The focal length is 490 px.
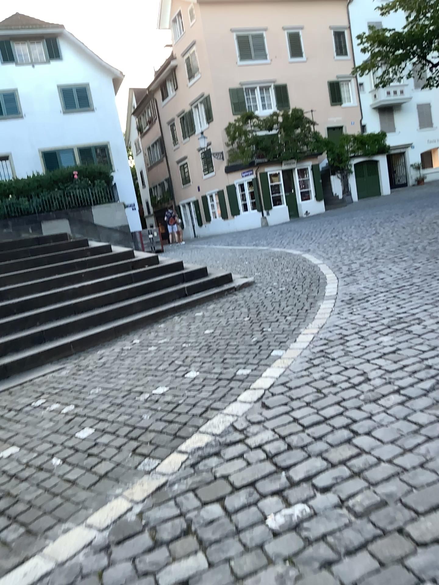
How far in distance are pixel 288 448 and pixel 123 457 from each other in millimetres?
935

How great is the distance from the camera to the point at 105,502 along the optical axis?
2.35 metres

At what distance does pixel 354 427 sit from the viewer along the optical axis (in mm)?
2584

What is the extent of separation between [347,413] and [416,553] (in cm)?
112

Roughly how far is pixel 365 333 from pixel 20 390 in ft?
9.77

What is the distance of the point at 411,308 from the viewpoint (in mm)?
4523

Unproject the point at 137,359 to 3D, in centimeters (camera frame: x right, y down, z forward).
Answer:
(-77, 69, 464)

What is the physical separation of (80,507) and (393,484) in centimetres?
145

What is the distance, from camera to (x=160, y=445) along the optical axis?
282 cm

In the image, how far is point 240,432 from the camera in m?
2.81

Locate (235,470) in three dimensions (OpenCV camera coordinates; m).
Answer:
(0.08, 0.91, 2.41)

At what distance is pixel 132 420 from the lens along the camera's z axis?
3203 mm

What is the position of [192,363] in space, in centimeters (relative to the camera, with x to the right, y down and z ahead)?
(-23, 67, 424)

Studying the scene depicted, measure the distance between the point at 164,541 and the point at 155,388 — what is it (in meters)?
1.78

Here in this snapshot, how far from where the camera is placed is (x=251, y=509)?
6.82 feet

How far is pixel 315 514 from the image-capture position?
6.43ft

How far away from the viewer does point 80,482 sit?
2.56 meters
